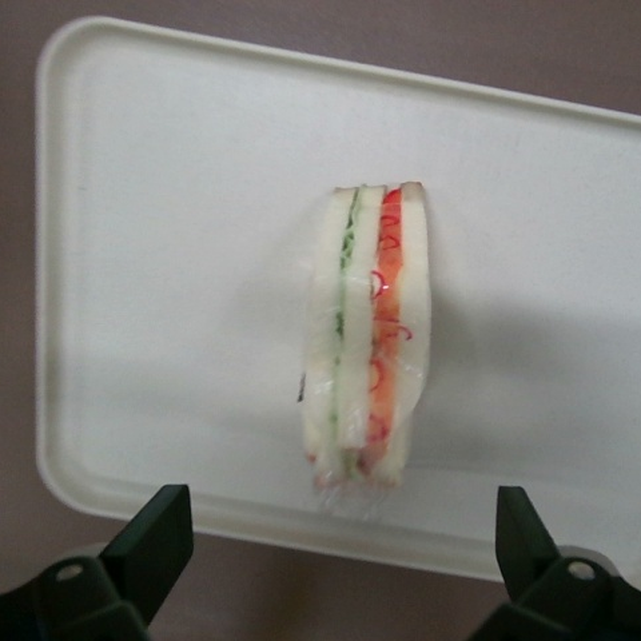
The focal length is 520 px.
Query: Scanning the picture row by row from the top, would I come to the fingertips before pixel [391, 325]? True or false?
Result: False
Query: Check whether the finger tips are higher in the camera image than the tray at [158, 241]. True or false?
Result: False
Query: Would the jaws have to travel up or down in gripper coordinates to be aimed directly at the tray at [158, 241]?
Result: Up
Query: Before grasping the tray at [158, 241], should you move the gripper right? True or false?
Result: False
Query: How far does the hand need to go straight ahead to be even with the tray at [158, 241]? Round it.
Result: 12 centimetres
